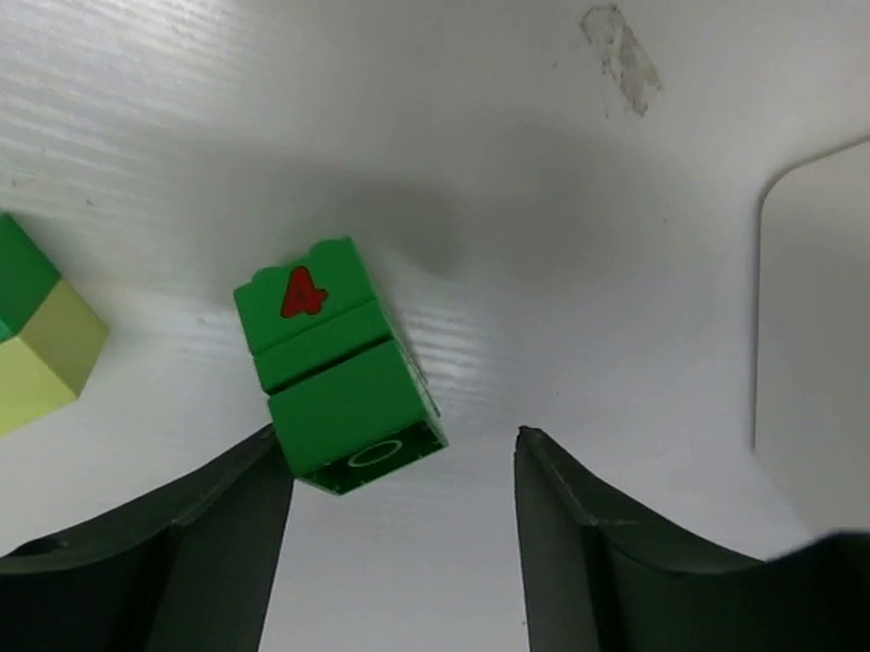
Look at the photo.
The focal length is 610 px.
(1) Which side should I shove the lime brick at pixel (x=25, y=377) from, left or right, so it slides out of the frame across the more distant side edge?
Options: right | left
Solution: left
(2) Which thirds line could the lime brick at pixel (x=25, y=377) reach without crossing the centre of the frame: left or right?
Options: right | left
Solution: left
